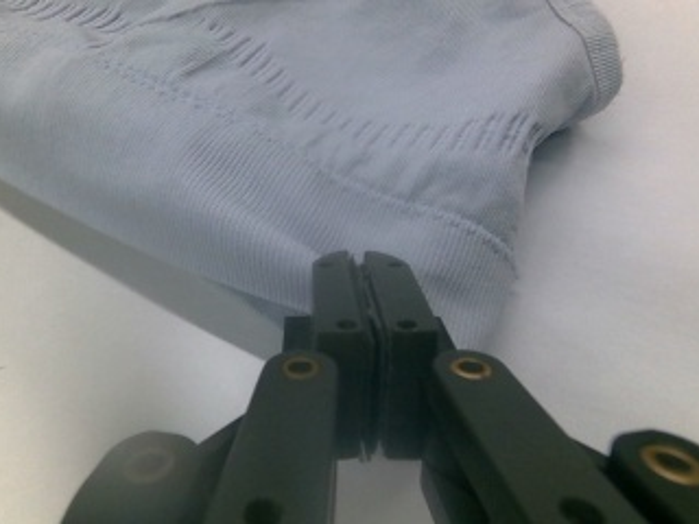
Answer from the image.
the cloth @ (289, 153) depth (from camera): 138 mm
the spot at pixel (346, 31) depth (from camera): 189 mm
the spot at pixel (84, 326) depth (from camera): 148 mm
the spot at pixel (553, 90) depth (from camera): 153 mm
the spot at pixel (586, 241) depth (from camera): 158 mm
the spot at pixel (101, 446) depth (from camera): 126 mm
